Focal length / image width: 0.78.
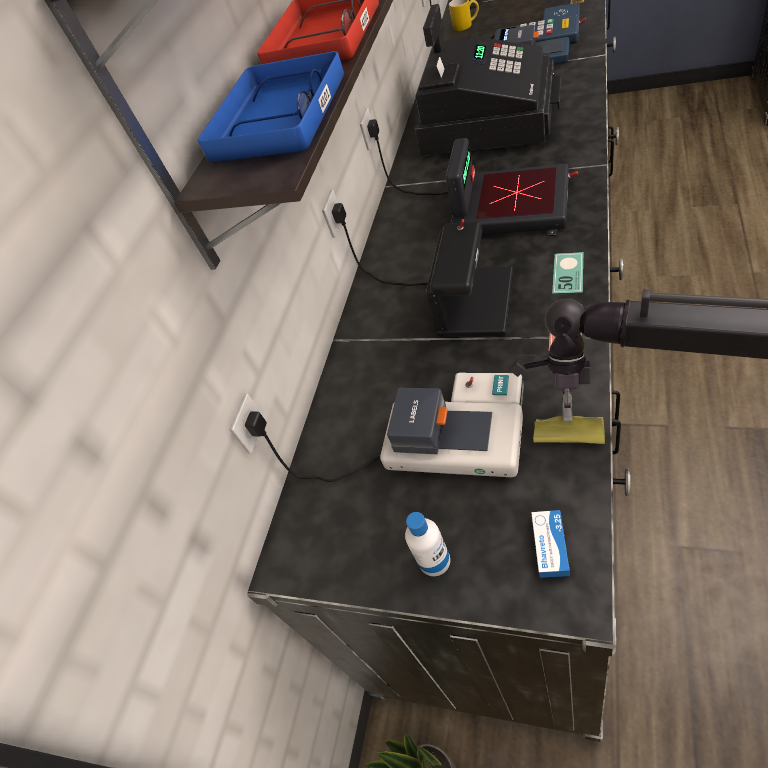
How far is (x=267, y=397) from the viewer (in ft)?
3.981

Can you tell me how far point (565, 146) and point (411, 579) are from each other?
1350 mm

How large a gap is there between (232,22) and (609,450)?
1045mm

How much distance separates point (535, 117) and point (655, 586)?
1438 mm

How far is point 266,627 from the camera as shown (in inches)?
48.05

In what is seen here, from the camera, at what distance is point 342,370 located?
1444 millimetres

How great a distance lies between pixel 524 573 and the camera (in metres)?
1.039

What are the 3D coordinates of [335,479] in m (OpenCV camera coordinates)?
(-0.101, 0.198, 1.250)

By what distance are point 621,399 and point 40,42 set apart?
2.056 meters

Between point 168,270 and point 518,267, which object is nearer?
point 168,270

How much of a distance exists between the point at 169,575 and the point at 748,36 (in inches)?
149.35

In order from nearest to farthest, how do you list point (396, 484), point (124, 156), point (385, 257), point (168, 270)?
point (124, 156) → point (168, 270) → point (396, 484) → point (385, 257)

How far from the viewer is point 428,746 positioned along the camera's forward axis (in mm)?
1594

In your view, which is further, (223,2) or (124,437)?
(223,2)

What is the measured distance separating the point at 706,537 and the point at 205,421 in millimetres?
1606

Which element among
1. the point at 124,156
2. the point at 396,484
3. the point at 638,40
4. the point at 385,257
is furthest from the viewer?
the point at 638,40

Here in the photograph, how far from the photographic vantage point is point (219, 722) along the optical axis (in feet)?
3.502

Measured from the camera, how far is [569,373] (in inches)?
43.48

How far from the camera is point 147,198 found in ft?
2.884

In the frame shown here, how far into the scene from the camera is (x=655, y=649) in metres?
1.713

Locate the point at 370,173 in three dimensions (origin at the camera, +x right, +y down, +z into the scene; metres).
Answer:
(-0.040, -0.616, 1.763)

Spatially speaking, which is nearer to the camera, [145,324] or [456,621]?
[145,324]

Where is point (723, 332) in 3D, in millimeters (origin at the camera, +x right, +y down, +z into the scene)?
(542, -82, 961)
